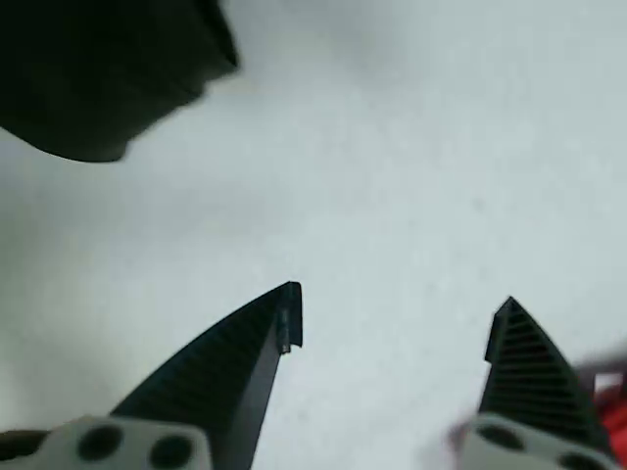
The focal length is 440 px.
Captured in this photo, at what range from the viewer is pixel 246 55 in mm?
174

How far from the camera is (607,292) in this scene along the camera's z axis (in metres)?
0.221

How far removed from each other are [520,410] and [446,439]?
0.184m

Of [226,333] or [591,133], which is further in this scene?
[591,133]

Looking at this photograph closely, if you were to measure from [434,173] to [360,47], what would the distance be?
0.062 metres

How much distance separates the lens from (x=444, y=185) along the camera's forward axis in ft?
0.646

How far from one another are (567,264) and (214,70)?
18.4 cm

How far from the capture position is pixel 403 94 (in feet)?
0.600

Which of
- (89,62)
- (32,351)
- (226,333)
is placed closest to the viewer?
(226,333)

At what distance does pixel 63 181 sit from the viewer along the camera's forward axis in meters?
0.186

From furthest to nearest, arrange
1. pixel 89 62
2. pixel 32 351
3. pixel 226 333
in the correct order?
1. pixel 32 351
2. pixel 89 62
3. pixel 226 333

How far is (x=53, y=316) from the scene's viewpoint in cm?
20.5

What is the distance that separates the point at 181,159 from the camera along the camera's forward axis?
0.610ft

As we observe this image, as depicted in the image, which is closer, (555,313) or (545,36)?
(545,36)

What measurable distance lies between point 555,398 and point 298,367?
15.1cm

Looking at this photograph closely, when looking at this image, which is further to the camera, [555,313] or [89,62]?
[555,313]

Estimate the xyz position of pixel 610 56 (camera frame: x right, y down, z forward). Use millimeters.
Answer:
(125, -71, 183)

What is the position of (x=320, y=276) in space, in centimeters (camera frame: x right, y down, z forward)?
(0.6, 2.2, 20.7)

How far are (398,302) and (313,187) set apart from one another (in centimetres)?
7.0

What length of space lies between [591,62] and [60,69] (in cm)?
21.3

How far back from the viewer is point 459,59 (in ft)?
0.590

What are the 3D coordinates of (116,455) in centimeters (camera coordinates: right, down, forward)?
(-3.0, 3.6, 7.1)

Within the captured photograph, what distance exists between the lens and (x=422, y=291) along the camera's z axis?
0.213 meters
